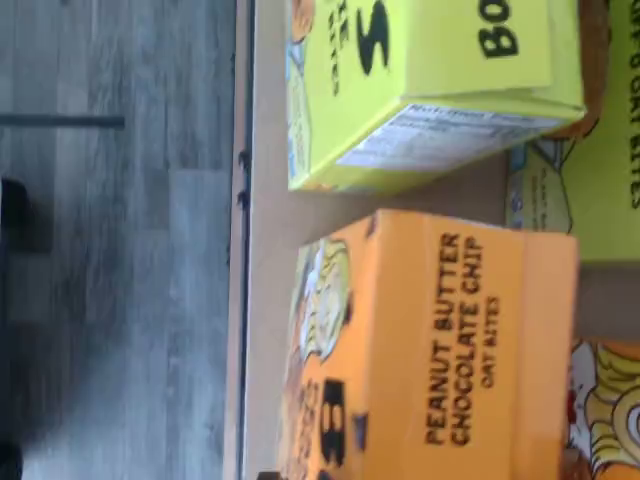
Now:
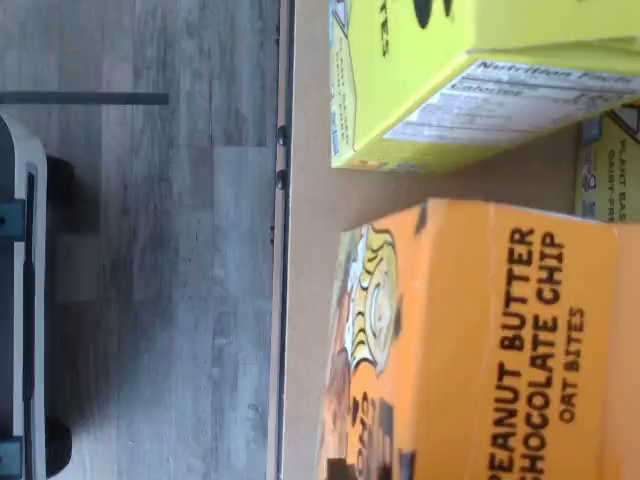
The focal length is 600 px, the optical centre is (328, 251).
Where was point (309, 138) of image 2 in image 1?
[269, 162]
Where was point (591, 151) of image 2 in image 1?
[517, 176]
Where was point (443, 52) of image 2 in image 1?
[383, 96]
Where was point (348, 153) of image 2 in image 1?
[304, 176]
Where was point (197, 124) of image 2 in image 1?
[153, 146]
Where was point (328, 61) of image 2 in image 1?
[286, 94]
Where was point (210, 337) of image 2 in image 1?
[165, 356]
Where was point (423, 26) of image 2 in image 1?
[366, 73]
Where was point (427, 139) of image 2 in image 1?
[373, 165]
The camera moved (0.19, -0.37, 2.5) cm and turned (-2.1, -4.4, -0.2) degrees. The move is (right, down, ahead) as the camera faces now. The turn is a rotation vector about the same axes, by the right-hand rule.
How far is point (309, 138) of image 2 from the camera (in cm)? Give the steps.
Same point in image 1: (269, 162)
Lens distortion: small
Corrected for the turn = (269, 162) rotated by (2.1, 4.4, 0.2) degrees = (315, 140)
Shift in x = 315 − 309 = 6 px, too small to triangulate
Estimated depth ≈ 25.5 cm
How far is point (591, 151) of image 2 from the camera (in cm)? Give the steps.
Same point in image 1: (517, 176)
Lens distortion: small
Corrected for the turn = (517, 176) rotated by (2.1, 4.4, 0.2) degrees = (571, 152)
Shift in x = 571 − 591 = -20 px
Pixels from centre = 571 − 328 = 243 px
Depth = (focal length × move right − pixels from centre × move ahead) / shift = (600 × 0.19 − 243 × 2.5) / (-20) = (114 − 607.5) / (-20) = -493.5 / (-20) = 24.7 cm
